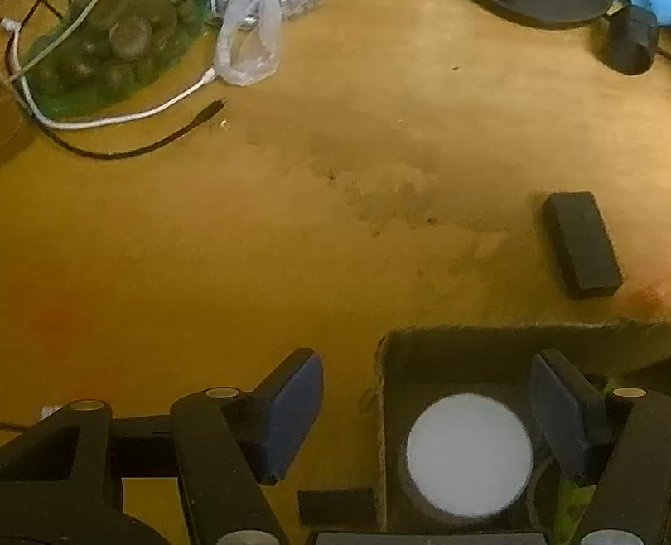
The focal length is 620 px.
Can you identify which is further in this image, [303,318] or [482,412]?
[303,318]

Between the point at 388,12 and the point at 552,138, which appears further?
the point at 388,12

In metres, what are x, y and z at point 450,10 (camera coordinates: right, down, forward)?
(0.092, -0.219, 0.475)

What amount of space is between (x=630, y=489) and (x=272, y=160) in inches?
13.77

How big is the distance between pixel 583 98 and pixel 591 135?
39 millimetres

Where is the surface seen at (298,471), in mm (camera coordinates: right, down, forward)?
(-21, 102, 304)

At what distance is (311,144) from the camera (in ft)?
1.319

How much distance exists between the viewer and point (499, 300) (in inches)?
13.84

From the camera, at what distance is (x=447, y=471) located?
0.783ft

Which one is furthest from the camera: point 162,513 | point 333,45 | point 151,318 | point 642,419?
point 333,45

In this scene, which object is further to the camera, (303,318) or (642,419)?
(303,318)

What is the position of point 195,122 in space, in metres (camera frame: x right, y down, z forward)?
(-0.097, -0.099, 0.402)

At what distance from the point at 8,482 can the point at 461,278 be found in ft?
1.015

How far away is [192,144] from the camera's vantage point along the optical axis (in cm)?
39.9

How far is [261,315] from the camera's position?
1.130ft

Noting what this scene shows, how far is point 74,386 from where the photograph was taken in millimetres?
321

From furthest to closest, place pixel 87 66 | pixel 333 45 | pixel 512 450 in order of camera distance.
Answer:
pixel 333 45 > pixel 87 66 > pixel 512 450

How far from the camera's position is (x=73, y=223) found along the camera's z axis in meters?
0.369

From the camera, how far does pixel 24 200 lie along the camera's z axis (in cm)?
37.6

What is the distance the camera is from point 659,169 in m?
0.402

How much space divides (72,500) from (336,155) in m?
0.345

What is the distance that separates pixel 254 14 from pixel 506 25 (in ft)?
0.682

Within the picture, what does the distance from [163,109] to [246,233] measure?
120mm
